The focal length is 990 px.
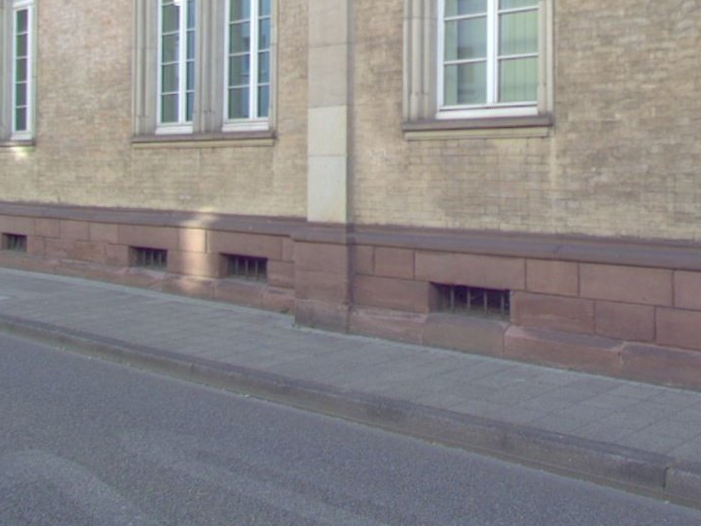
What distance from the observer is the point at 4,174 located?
577 inches

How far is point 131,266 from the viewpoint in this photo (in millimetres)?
12144

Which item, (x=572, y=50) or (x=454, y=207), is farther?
(x=454, y=207)

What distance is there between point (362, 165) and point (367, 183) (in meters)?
0.16

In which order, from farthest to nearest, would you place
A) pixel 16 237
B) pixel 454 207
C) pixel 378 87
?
1. pixel 16 237
2. pixel 378 87
3. pixel 454 207

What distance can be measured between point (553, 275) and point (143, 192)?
6.25 metres

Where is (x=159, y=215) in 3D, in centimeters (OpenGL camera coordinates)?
(-221, 56, -1170)

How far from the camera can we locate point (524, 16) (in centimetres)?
814

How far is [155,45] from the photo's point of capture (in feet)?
39.4

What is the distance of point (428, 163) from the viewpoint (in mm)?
8189

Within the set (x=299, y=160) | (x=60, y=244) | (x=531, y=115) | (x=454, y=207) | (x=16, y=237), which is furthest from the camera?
(x=16, y=237)

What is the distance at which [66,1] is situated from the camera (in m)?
13.1

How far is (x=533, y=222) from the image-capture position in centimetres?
744

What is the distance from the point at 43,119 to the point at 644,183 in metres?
9.50

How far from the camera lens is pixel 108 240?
40.8ft

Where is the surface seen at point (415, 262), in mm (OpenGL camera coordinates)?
(548, 15, -8264)

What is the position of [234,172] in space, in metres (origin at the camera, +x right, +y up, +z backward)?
(-1.23, 0.95, -10.63)

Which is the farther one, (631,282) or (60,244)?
(60,244)

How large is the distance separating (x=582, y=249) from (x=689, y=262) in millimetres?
850

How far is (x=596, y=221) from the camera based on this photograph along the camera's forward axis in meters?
7.04

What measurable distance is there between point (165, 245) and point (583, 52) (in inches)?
237

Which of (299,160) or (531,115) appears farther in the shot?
(299,160)

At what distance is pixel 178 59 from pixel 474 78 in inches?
173
